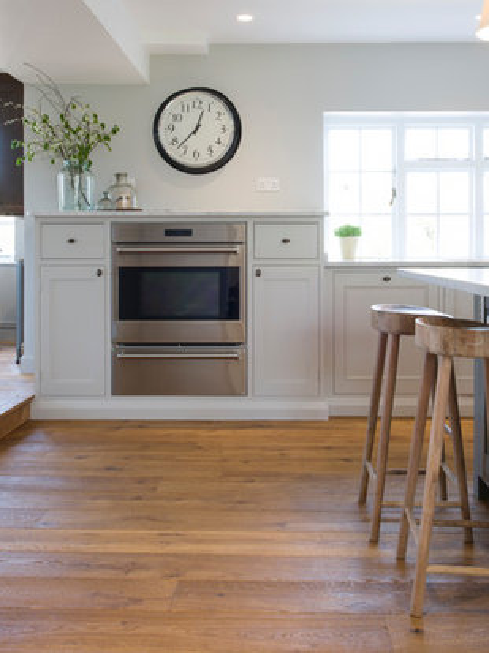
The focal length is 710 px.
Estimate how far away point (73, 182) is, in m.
4.36
